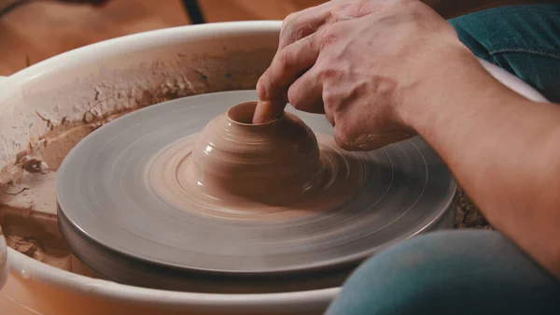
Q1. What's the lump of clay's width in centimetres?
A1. About 9.5 centimeters.

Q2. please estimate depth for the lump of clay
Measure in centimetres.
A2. About 71.3 centimeters.

